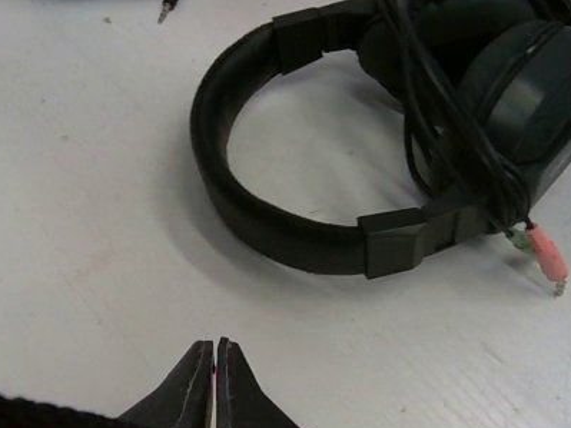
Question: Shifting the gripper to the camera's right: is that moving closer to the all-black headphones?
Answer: yes

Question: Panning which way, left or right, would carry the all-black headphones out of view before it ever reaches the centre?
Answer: left

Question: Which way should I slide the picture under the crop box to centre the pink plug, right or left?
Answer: left

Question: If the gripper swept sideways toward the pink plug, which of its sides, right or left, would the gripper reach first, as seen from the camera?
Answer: left

